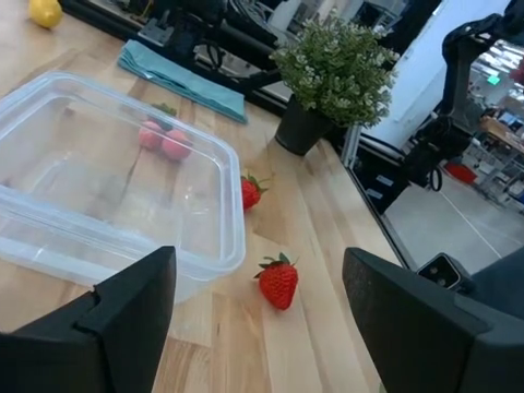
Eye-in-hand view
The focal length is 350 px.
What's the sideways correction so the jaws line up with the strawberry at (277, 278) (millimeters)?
Right 30 mm
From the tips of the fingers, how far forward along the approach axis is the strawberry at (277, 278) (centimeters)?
Approx. 15.7 cm
